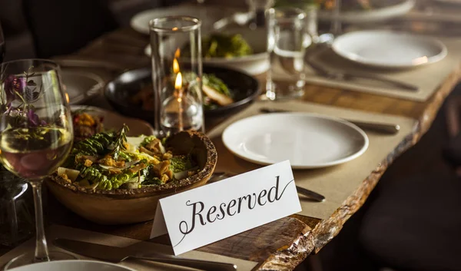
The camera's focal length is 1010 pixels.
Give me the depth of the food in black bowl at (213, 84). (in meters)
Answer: Approximately 1.861 m
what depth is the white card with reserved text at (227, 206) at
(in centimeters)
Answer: Approximately 138.0 cm
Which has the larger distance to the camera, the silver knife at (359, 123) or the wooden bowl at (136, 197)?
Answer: The silver knife
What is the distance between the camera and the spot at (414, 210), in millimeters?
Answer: Approximately 2253 mm
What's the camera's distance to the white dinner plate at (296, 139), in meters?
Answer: Approximately 1.680 m
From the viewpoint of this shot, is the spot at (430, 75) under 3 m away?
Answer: Yes
